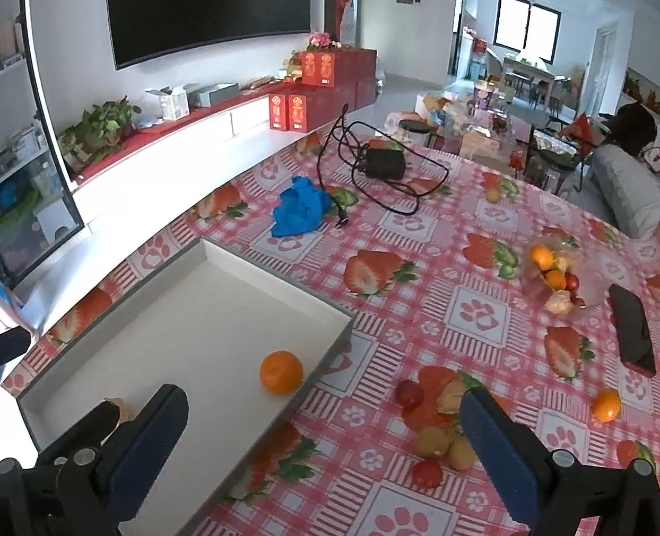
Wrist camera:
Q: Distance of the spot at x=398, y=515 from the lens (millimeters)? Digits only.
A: 189
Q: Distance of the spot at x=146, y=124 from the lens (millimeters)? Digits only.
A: 1553
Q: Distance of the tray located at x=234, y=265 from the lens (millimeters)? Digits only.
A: 355
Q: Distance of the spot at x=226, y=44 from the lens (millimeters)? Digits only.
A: 1815
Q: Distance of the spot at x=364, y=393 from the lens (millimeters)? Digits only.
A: 267
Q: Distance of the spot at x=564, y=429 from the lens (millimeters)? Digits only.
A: 230
